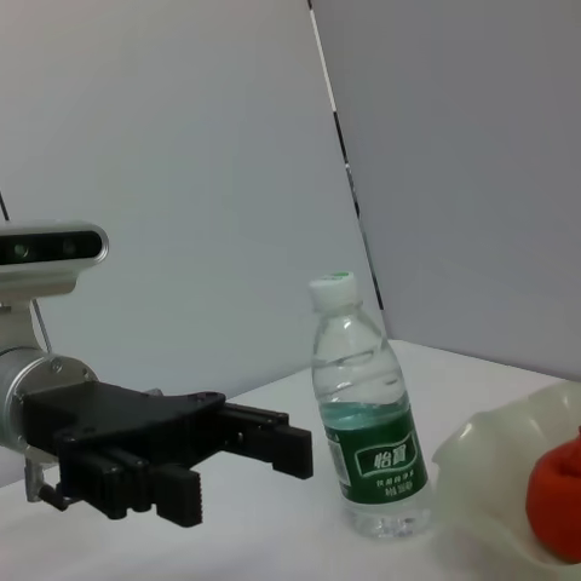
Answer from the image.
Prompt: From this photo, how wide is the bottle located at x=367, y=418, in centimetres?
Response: Around 6.0 cm across.

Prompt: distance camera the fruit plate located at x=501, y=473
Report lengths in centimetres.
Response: Around 48.3 cm.

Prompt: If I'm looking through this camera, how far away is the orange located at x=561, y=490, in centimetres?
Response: That's 41.0 cm.

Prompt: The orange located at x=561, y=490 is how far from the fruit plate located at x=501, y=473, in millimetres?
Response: Roughly 73 mm in a straight line.

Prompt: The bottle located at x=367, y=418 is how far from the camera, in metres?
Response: The bottle located at x=367, y=418 sits about 0.475 m away.

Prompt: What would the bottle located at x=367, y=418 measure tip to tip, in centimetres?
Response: Looks like 18.1 cm.

